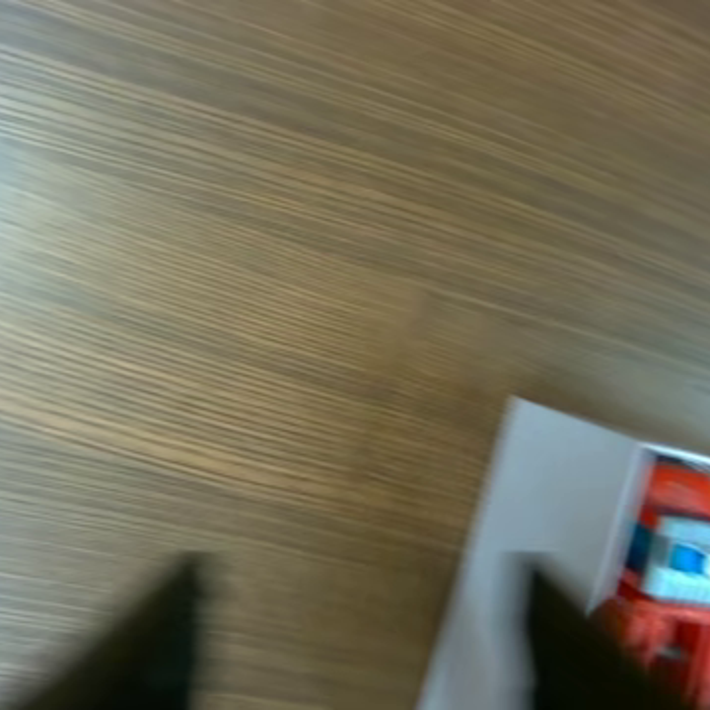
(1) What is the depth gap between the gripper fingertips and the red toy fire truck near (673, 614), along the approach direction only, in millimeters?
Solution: 88 millimeters
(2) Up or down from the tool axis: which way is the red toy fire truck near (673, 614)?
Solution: down
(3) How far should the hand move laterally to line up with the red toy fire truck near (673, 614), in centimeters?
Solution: right: 10.7 centimeters
